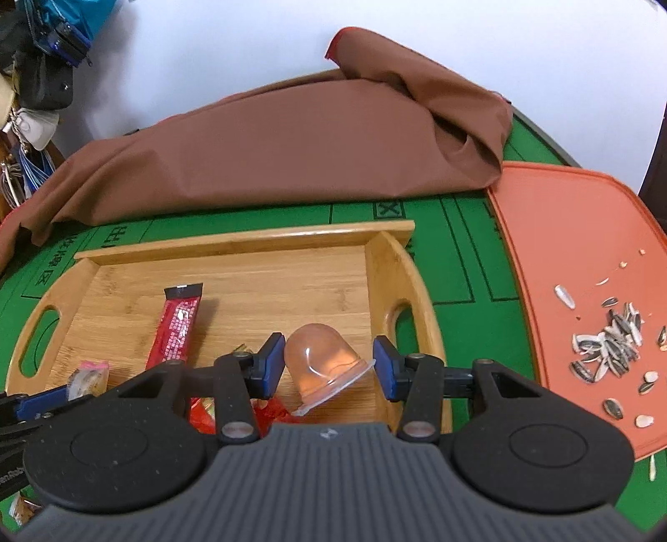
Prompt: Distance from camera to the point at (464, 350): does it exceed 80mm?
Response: Yes

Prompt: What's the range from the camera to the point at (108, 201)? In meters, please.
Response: 0.341m

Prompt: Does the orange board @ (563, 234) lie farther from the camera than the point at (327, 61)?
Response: No

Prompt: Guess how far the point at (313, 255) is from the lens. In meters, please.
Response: 0.260m

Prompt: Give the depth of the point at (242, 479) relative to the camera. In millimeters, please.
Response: 42mm

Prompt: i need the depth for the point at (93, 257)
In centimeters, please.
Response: 27.7cm

